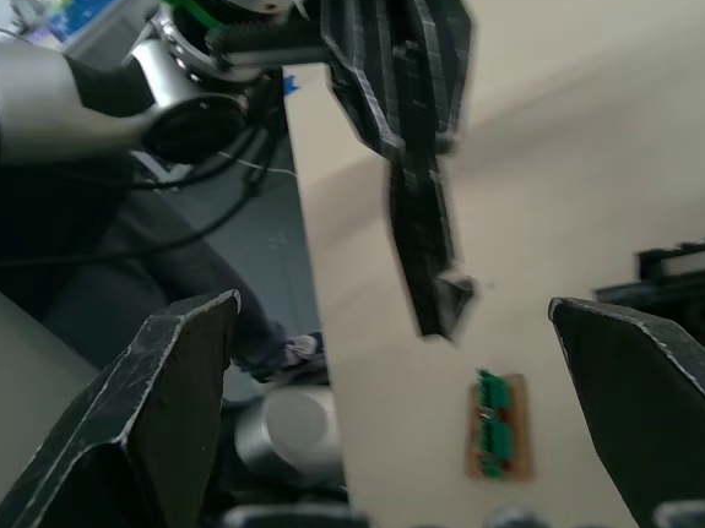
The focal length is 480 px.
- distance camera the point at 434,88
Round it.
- 10 centimetres
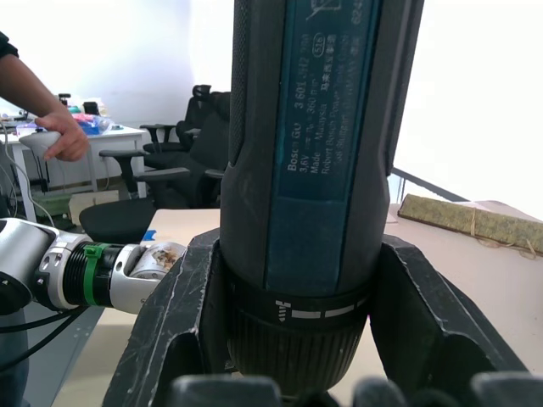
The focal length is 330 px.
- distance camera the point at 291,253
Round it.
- 7 centimetres
